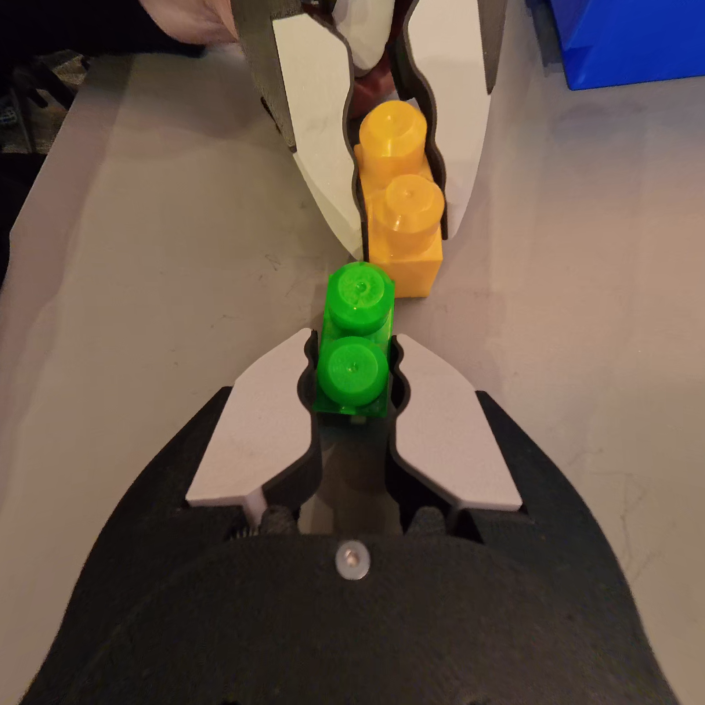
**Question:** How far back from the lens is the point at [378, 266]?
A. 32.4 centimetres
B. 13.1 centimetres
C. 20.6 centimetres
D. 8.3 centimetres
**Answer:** B

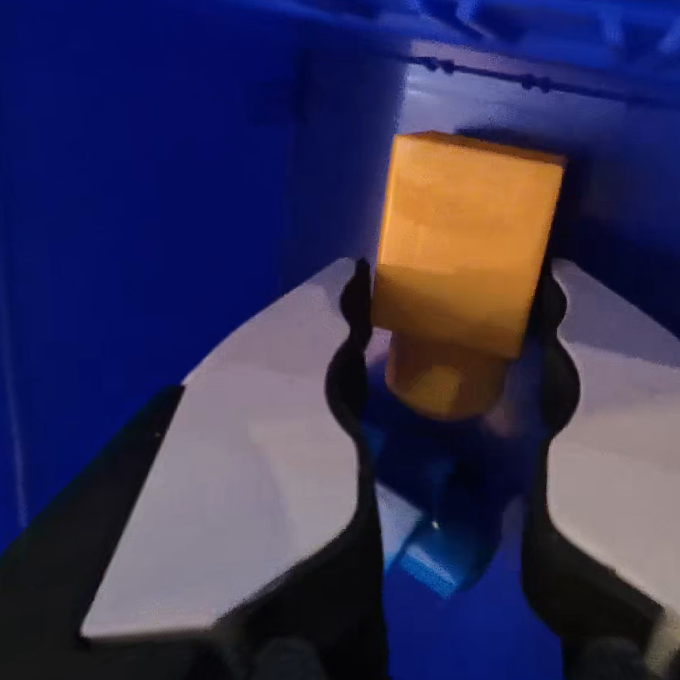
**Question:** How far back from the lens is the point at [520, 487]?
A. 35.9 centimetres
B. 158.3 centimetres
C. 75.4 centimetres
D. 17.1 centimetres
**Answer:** D

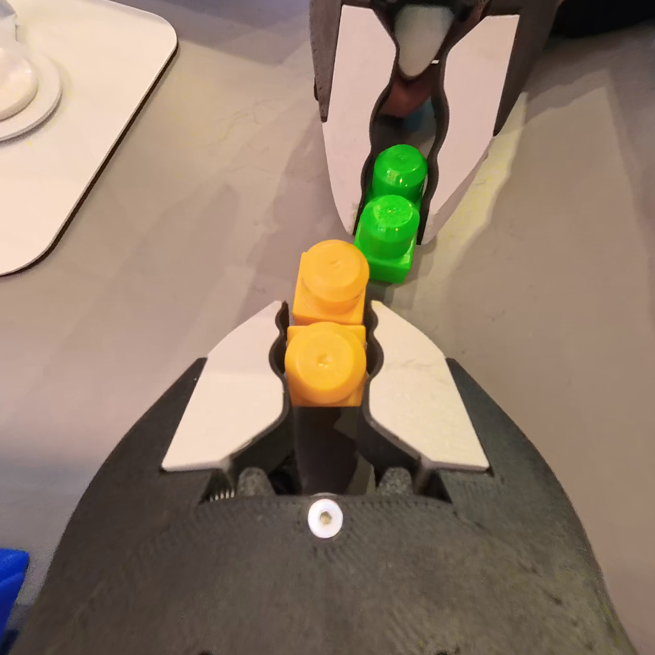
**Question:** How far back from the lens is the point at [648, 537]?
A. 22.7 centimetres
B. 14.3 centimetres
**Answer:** B

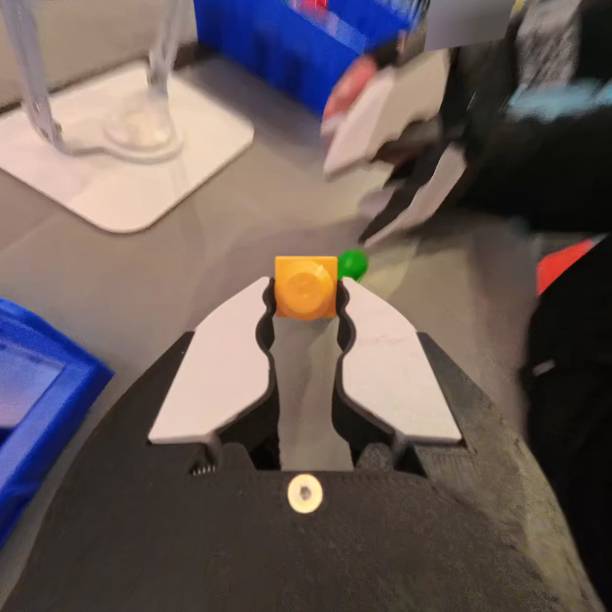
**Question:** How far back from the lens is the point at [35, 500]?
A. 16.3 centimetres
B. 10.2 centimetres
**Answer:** A

